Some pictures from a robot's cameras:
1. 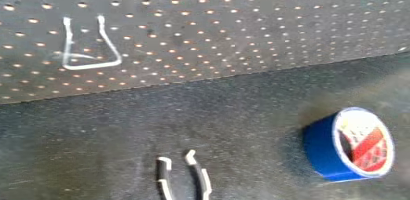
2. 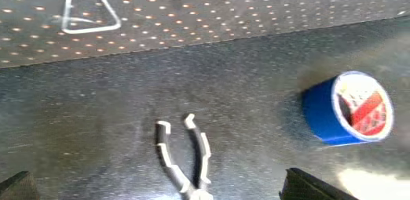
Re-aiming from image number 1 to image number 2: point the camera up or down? Down
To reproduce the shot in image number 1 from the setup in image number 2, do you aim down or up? Up
